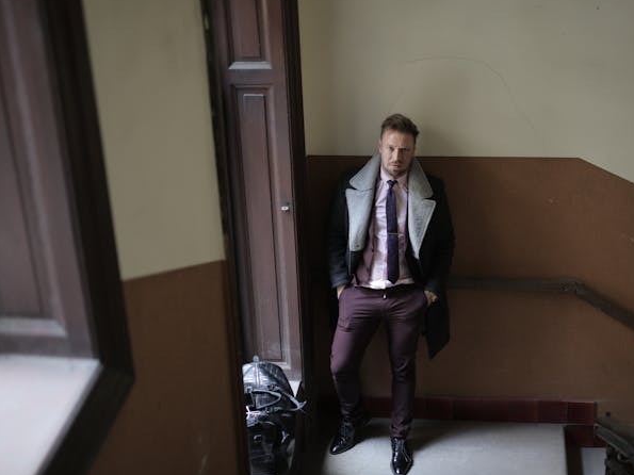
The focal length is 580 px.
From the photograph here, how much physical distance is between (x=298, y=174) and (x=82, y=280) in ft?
5.25

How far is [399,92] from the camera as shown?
2.68 m

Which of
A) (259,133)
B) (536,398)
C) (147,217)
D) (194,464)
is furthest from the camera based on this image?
(536,398)

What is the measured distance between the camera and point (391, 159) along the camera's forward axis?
7.91ft

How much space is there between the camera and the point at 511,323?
2866mm

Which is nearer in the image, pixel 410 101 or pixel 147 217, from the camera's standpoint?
pixel 147 217

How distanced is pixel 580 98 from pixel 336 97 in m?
1.12

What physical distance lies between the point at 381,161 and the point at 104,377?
169cm

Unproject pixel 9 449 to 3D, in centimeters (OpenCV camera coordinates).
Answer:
(-50, 35, 97)

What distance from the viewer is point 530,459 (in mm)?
2696

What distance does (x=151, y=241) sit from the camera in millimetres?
1235

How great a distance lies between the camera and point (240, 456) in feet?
5.67

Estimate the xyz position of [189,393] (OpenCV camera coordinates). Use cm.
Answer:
(-31, 38, 143)

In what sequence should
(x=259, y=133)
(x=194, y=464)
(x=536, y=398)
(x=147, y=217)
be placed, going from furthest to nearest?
(x=536, y=398)
(x=259, y=133)
(x=194, y=464)
(x=147, y=217)

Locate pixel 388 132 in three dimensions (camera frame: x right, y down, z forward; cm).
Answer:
(30, -44, 242)

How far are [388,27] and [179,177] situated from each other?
64.6 inches

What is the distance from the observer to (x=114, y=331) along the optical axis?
1095 millimetres

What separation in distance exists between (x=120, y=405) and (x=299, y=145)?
1.63m

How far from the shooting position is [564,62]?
2554mm

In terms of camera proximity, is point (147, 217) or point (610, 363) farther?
point (610, 363)

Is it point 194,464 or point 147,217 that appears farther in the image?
point 194,464

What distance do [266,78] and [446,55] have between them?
2.77ft

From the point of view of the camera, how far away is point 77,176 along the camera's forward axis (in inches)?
38.9
